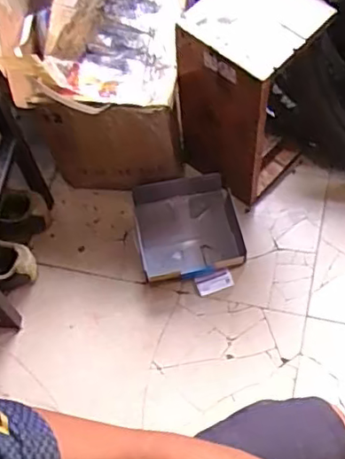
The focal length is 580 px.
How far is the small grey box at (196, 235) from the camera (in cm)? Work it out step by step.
Edge pixels: (137, 243), (239, 223)
Real size ~ 21.8 cm
Size in the image = sqrt((239 - 137)**2 + (243 - 223)**2) = 104 px
Depth = focal length * real size / size in the image = 580 * 21.8 / 104 = 121.6 cm
